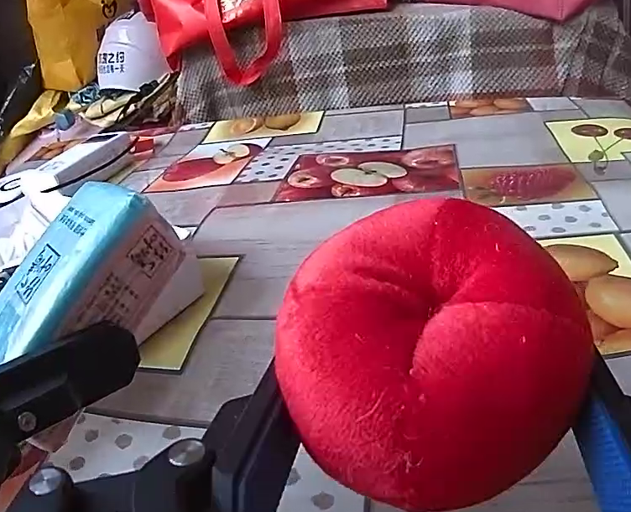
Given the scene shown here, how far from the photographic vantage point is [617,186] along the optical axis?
14.12 inches

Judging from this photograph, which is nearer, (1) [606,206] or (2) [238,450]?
(2) [238,450]

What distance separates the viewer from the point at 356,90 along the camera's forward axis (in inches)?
30.09

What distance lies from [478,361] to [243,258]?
0.292m

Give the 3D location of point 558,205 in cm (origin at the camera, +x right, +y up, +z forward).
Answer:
(17.9, 3.6, 35.2)

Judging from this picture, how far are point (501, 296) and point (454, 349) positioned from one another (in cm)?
1.5

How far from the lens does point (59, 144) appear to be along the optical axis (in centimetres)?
76.0

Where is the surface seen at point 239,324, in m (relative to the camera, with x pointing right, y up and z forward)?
(-0.044, -0.039, 0.295)

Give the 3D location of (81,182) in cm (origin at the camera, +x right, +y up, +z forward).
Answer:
(-25.9, 7.3, 52.2)

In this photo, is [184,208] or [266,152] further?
[266,152]

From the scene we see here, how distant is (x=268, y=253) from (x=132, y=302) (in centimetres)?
23.1

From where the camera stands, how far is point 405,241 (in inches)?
4.16

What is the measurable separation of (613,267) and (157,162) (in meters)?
0.510

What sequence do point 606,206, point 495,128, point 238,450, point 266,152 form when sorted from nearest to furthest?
point 238,450, point 606,206, point 495,128, point 266,152

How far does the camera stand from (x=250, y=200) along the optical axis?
0.450 meters

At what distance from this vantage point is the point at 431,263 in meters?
0.102

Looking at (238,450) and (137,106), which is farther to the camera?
(137,106)

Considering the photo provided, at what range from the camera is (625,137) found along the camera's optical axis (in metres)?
0.446

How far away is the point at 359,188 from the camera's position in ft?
1.439

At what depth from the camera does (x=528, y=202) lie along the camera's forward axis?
0.363 m

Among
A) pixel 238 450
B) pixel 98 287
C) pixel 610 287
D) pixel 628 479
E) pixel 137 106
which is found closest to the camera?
pixel 628 479

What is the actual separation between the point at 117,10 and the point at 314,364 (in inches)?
43.78

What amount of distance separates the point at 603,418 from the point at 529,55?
2.261 ft
